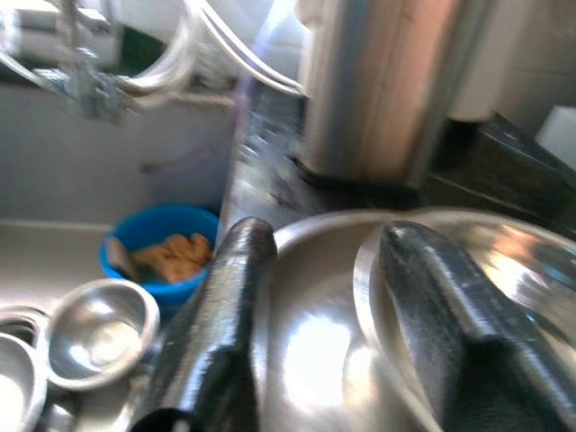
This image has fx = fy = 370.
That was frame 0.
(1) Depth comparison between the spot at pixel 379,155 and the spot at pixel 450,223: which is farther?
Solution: spot at pixel 379,155
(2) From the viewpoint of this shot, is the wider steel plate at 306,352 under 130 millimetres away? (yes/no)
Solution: no
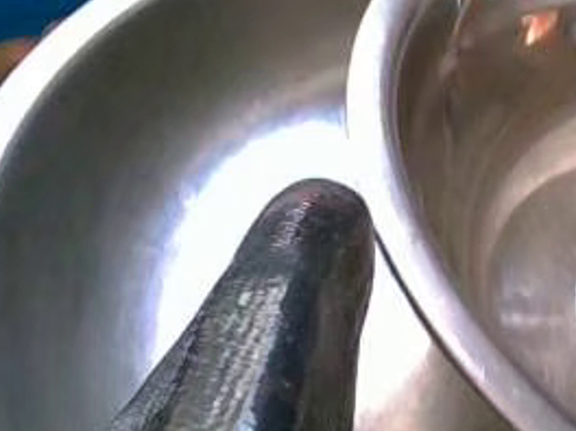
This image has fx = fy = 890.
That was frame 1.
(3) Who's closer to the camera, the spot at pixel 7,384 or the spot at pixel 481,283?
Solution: spot at pixel 7,384
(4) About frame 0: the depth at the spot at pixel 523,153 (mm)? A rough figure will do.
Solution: 394
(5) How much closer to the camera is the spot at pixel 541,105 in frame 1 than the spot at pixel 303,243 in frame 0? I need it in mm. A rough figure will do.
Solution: 34
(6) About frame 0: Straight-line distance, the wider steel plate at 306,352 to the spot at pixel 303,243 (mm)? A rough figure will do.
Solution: 55
